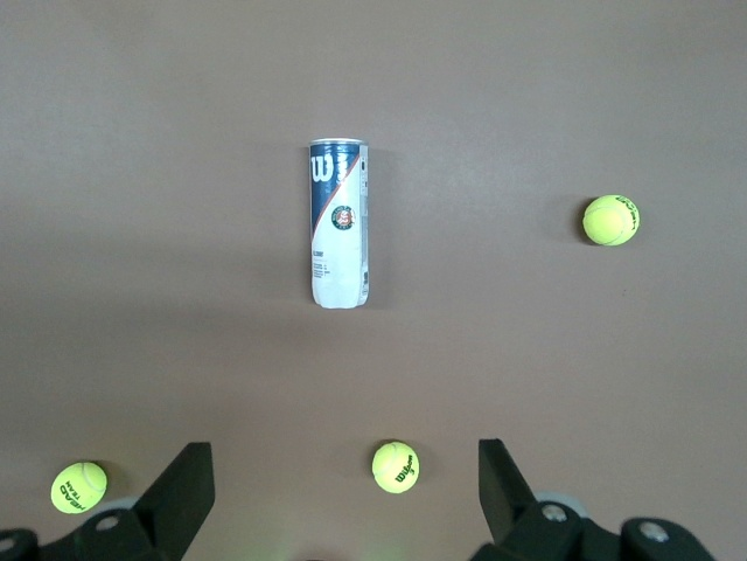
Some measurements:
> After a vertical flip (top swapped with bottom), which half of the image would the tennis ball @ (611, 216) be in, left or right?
Right
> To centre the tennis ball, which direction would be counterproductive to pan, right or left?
Left
